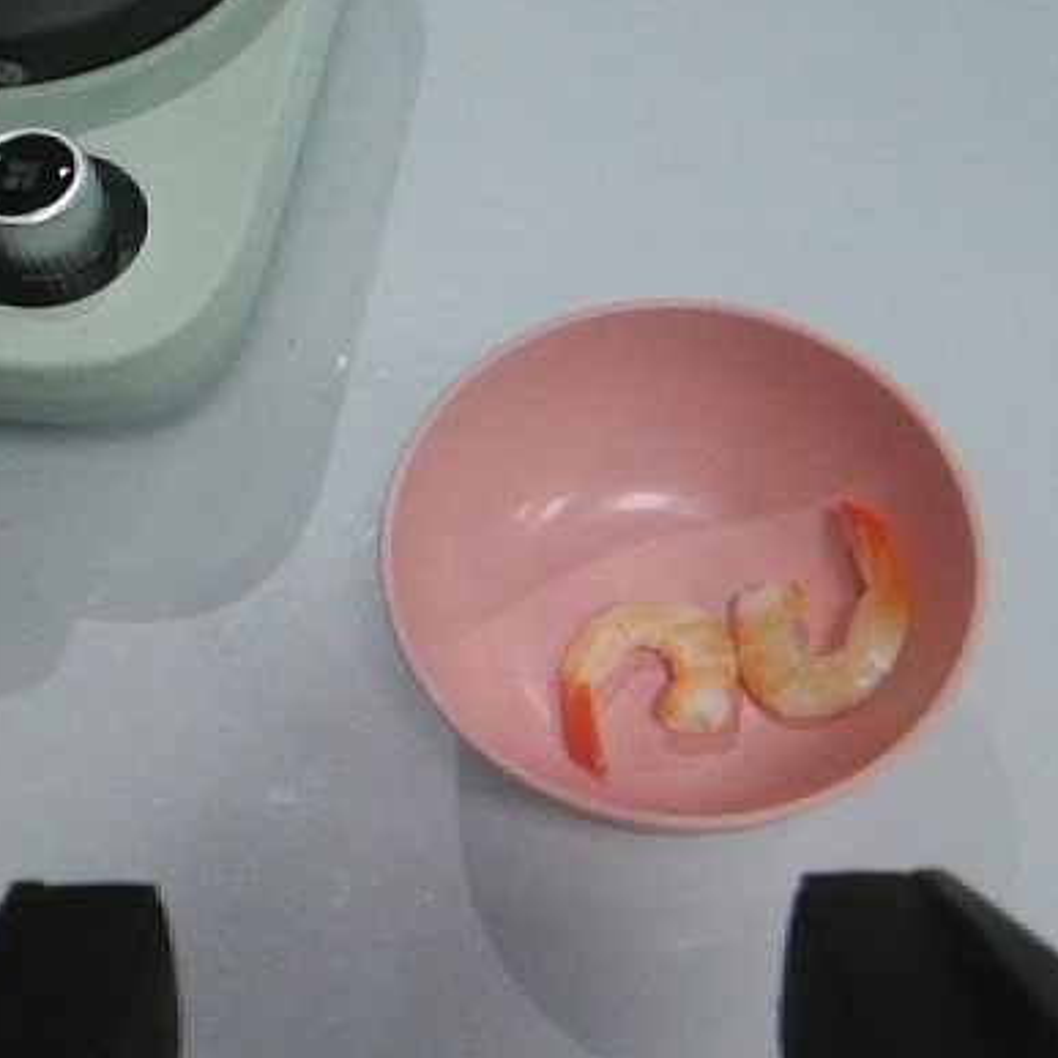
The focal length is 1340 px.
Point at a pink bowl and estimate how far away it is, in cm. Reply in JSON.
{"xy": [662, 446], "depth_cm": 36.1}
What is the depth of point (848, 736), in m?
0.32
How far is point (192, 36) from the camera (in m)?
0.38
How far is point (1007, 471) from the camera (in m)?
0.38
